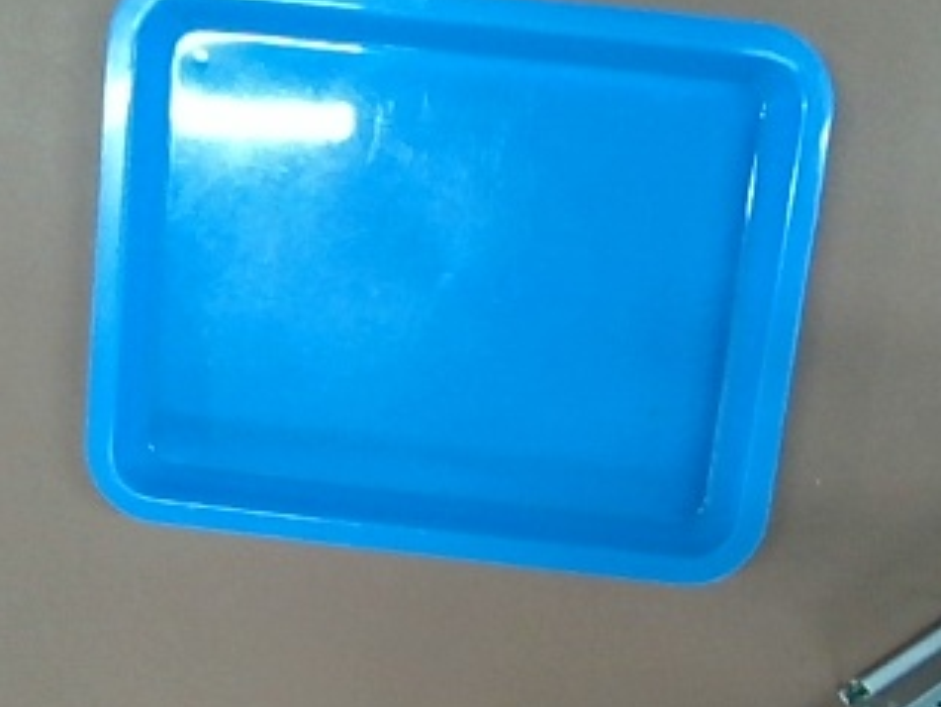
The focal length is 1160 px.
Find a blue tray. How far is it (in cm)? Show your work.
Position in the image: (452, 256)
Opposite edges: (99, 237), (799, 311)
Apparent size = √((799 - 99)² + (311 - 237)²) = 704 px
True size ≈ 33.1 cm
Distance = focal length × true size / apparent size = 1160 × 33.1 / 704 = 54.5 cm
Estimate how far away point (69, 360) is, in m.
0.584
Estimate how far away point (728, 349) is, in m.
0.568
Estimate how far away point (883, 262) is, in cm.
56.3
